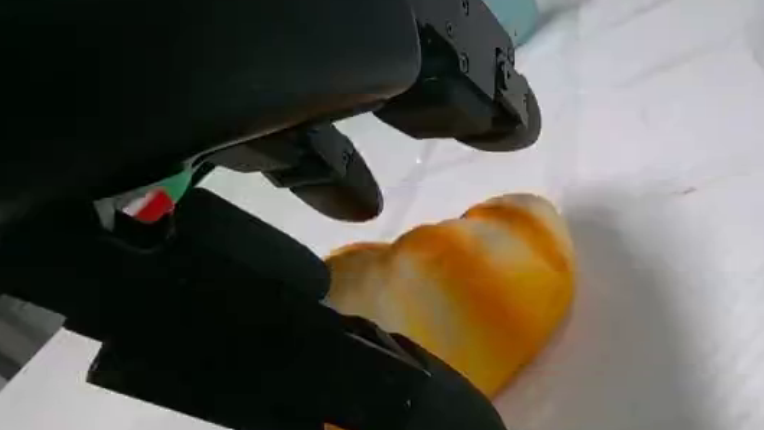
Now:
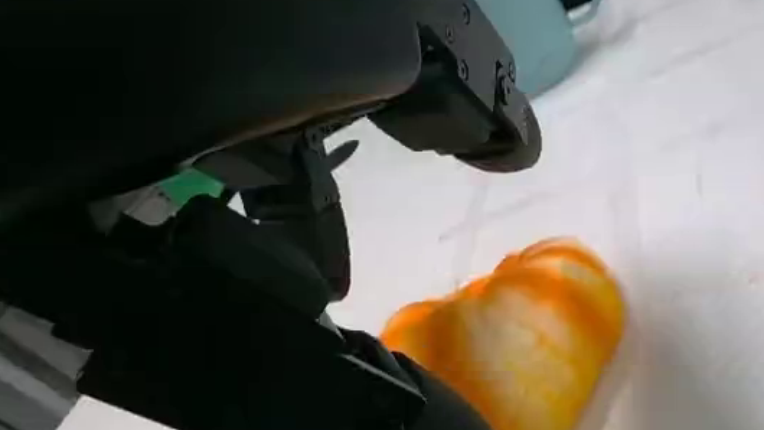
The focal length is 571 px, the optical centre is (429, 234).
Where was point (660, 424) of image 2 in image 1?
[574, 343]
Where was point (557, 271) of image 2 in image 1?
moved
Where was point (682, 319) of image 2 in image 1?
[610, 239]
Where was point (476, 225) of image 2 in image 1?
[420, 178]
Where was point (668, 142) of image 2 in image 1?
[617, 82]
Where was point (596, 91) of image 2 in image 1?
[554, 49]
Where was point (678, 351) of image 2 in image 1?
[602, 270]
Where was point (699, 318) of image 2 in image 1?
[628, 236]
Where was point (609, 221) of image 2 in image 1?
[549, 158]
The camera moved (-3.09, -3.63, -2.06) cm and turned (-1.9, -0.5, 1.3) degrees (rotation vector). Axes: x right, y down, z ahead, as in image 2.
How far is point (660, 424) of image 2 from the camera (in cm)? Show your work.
Same point in image 1: (574, 343)
Lens distortion: small
Corrected for the turn = (574, 343) rotated by (1.9, 0.5, -1.3) degrees = (581, 320)
Disparity in y = 320 - 424 = -104 px
Pixels from centre = 320 - 234 = 86 px
Depth = (focal length × move down - pixels from centre × move ahead) / disparity = (571 × (-3.63) - 86 × (-2.06)) / (-104) = (-2072.73 - (-177.16)) / (-104) = -1895.57 / (-104) = 18.2 cm
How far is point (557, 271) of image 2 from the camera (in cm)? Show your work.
Same point in image 1: it moved, so can't triangulate
Depth by eye ≈ 19.7 cm
